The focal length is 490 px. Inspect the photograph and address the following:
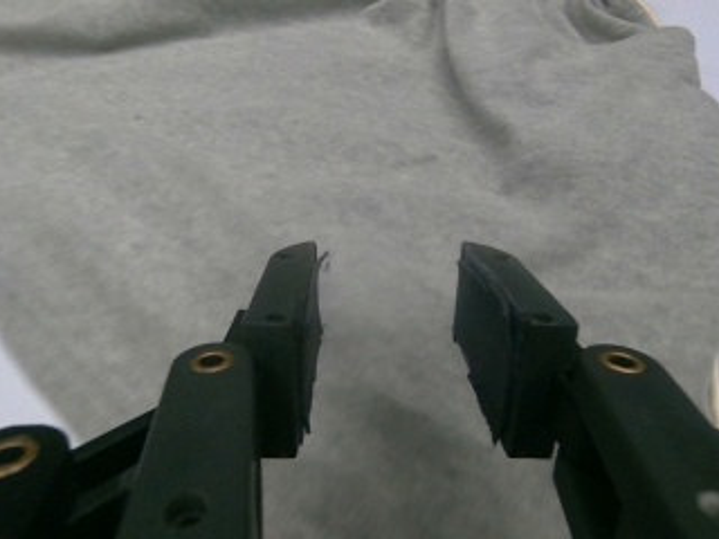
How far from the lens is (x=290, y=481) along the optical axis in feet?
0.365

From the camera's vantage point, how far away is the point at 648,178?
184mm

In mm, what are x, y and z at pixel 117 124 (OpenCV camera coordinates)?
(-112, -67, 223)

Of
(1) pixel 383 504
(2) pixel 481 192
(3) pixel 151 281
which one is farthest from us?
(2) pixel 481 192

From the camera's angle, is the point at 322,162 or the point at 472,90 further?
the point at 472,90

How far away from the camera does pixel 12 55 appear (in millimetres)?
266

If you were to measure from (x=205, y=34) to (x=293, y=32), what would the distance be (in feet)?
0.166

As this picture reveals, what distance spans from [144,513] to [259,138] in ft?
0.623

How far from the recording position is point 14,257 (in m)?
0.166

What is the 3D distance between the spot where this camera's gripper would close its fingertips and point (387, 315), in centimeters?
2.4

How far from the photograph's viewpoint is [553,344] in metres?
0.071

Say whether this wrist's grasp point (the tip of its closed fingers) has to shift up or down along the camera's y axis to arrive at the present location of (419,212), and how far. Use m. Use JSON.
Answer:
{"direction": "up", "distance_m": 0.027}

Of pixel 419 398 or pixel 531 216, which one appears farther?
pixel 531 216

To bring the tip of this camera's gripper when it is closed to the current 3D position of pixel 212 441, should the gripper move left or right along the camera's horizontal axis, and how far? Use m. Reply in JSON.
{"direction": "left", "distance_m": 0.023}

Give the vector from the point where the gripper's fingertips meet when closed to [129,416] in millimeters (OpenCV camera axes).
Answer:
(-61, 28, 1)

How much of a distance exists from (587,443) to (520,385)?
12 mm

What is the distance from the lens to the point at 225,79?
0.249 m

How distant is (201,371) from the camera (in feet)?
0.215

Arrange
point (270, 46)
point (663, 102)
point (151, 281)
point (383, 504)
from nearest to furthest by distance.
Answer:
point (383, 504)
point (151, 281)
point (663, 102)
point (270, 46)

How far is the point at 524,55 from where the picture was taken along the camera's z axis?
238 millimetres

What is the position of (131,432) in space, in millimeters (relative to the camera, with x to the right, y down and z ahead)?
(-30, 21, 63)

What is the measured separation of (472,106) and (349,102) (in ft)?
0.187

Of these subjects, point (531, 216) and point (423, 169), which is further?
point (423, 169)

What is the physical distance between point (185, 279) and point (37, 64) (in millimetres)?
197

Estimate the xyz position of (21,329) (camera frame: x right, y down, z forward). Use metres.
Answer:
(-0.108, 0.019, 0.152)

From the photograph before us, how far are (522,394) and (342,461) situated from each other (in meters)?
0.046

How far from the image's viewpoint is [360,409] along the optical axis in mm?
110
